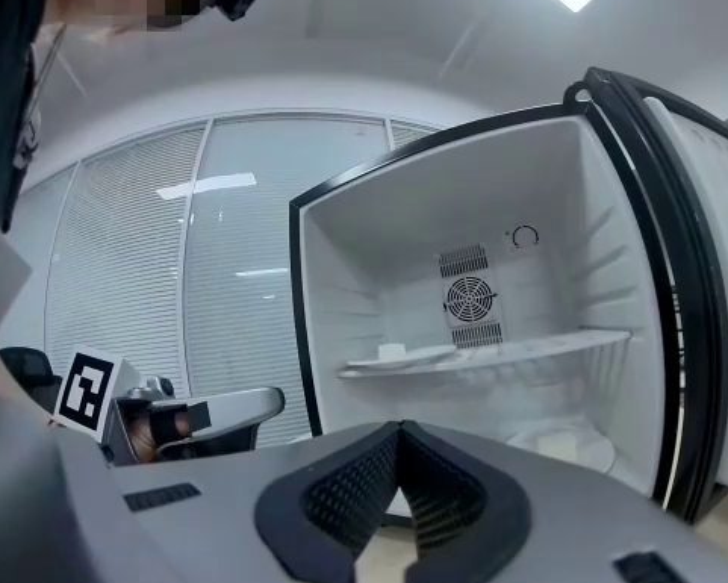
- At what distance from the camera does the spot at (x=229, y=342) appear? Reply in plain English.
- Roughly 93.4 cm from the viewpoint.
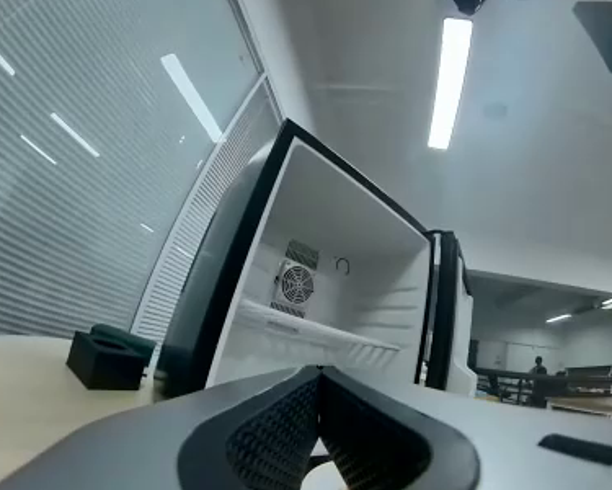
- At what distance from the camera does the spot at (x=439, y=111) appear? Reply in plain English.
- Roughly 177.8 cm from the viewpoint.
